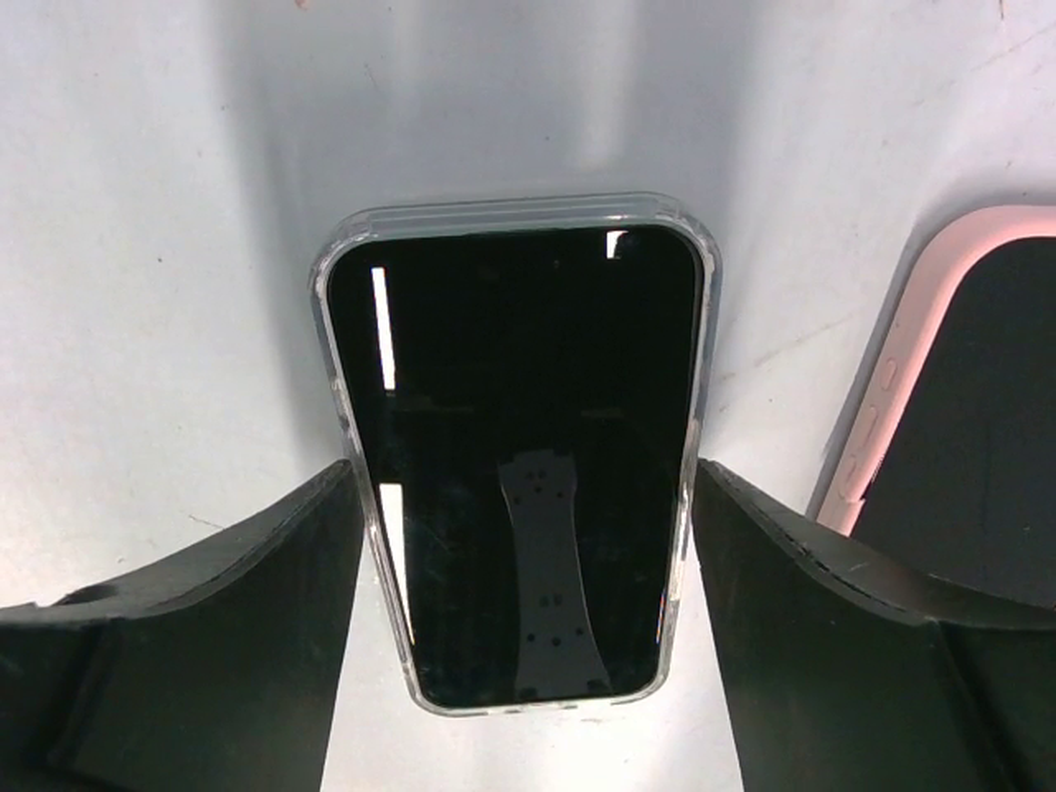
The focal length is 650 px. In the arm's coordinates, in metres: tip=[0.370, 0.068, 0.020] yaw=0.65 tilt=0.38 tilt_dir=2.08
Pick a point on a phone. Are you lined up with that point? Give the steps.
Phone: pixel (515, 345)
Spot straight below the gripper: (530, 473)
Offset right in the picture ≈ -0.003 m
Offset up in the picture ≈ 0.034 m
Picture right, in the arm's axes = (cos(yaw), sin(yaw)) = (cos(0.65), sin(0.65)) = (0.796, 0.605)
Picture up, in the arm's axes = (-sin(yaw), cos(yaw)) = (-0.605, 0.796)
Move = offset right × picture right + offset up × picture up = -0.003 × (0.796, 0.605) + 0.034 × (-0.605, 0.796) = (-0.023, 0.025) m
New position = tip + move = (0.370, 0.068) + (-0.023, 0.025) = (0.347, 0.093) m
Length of the move = √((-0.023)² + 0.025²) = 0.034 m
Lined up (within 0.02 m)? 0.034 ≥ 0.02, so no
